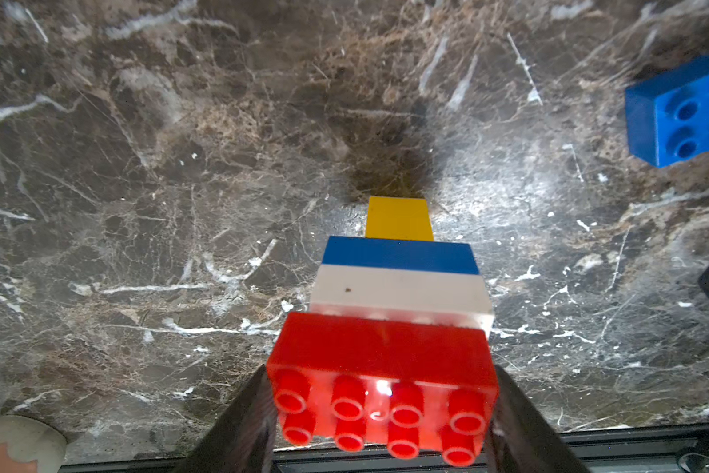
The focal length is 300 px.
[request] From the wrist camera, does the blue block near (685, 108) show up left or right of the gripper?
[reply] Right
[request] How far ahead, along the approach direction, is the blue block near (685, 108) from the gripper fingers (centimeters)? Round it.
[reply] 6 centimeters
